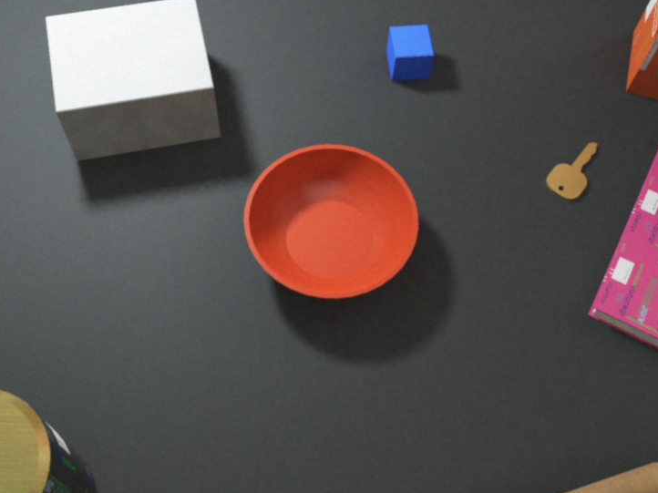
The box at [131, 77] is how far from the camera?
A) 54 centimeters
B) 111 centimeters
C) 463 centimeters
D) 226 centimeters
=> A) 54 centimeters
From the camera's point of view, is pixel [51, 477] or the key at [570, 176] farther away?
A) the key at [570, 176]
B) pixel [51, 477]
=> A) the key at [570, 176]
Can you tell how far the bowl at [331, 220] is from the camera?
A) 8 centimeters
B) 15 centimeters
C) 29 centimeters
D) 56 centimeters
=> D) 56 centimeters
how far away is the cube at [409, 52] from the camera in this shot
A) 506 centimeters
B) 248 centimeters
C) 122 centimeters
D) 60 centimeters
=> D) 60 centimeters
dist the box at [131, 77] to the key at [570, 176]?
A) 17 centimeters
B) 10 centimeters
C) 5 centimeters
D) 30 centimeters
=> D) 30 centimeters
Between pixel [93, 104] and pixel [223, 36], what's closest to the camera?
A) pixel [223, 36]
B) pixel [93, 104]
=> B) pixel [93, 104]
